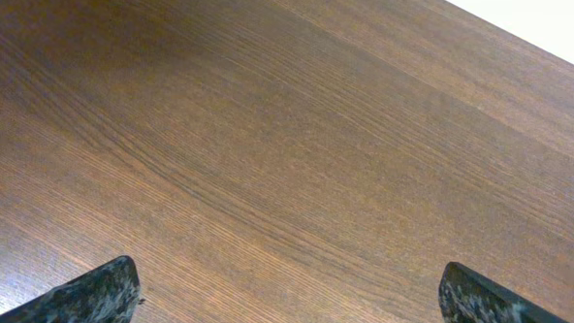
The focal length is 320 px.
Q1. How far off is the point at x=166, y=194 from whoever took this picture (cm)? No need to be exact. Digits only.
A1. 33

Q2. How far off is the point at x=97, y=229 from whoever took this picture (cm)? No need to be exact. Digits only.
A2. 32

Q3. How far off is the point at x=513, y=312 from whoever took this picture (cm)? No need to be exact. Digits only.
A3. 7

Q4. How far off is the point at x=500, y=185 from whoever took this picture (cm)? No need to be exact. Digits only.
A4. 37

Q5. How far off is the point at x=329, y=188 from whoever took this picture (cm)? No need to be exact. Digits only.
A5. 35

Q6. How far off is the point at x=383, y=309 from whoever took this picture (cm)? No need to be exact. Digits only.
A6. 32

